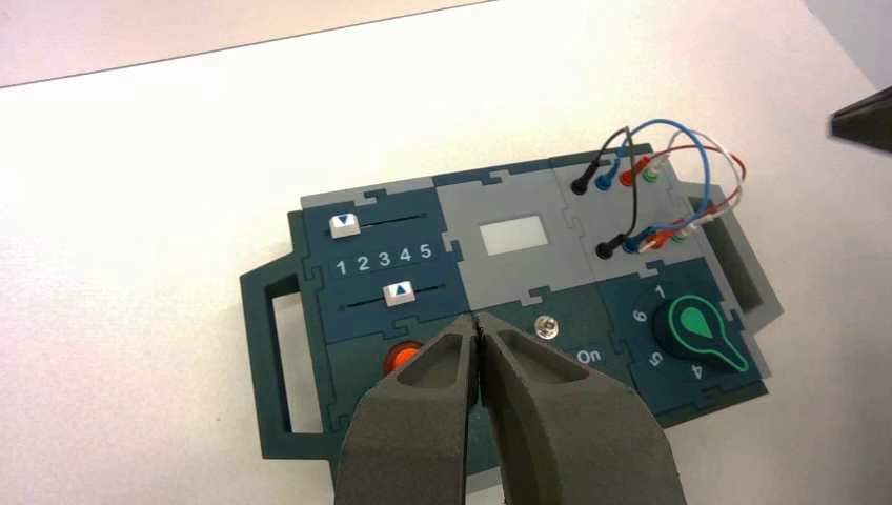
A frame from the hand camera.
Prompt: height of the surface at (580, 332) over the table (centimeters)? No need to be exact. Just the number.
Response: 9

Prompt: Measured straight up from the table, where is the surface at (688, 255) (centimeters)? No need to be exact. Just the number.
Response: 9

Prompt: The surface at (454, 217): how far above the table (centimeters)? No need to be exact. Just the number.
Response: 9

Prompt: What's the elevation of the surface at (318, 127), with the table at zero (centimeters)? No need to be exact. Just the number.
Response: 0

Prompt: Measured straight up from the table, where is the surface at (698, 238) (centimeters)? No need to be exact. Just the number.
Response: 9

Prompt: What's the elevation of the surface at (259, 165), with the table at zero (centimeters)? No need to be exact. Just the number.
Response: 0

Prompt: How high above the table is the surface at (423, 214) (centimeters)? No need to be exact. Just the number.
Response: 9

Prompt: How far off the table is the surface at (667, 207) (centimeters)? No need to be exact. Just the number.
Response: 9

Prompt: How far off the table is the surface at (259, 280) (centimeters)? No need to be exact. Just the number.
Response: 9

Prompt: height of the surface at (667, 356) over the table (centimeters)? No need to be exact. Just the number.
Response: 9

